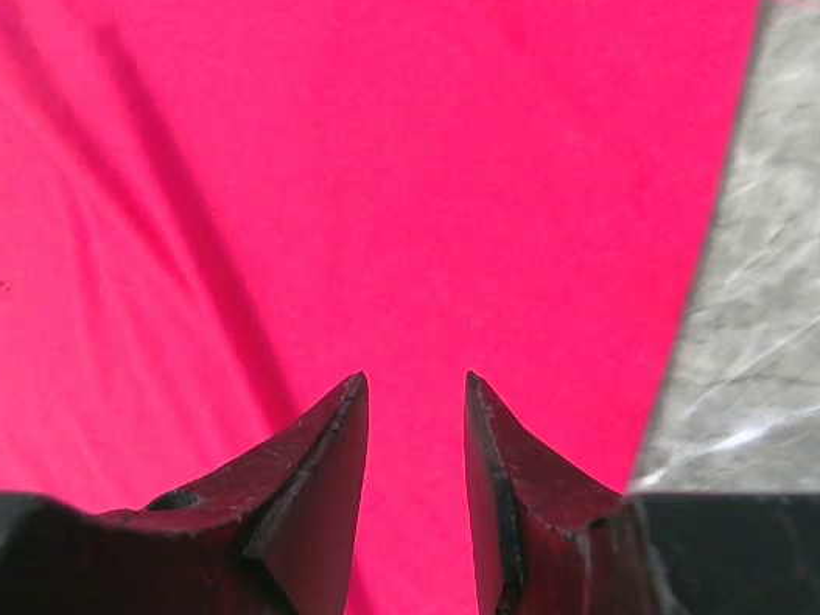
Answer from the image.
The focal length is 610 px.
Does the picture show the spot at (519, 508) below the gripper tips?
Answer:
Yes.
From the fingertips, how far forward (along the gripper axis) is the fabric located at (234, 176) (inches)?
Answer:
5.5 in more.
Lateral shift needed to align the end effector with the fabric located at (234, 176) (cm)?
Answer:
Just about 8.6 cm left.
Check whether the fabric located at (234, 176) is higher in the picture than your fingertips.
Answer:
Yes.
